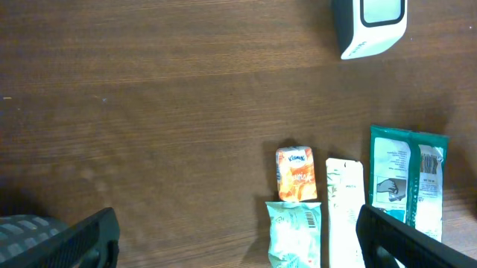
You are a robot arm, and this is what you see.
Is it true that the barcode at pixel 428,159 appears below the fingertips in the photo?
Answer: no
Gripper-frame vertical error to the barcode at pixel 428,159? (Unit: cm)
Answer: down by 13.8
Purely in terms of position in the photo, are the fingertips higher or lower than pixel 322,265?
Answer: higher
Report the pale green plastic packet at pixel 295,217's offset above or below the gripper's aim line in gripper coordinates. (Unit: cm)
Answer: down by 18.5
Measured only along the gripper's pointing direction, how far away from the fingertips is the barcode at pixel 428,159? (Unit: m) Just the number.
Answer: 0.265
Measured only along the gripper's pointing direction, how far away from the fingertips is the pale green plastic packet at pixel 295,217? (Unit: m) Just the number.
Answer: 0.187
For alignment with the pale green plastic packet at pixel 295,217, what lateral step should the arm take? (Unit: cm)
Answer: right by 8.0
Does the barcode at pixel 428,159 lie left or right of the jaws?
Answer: right
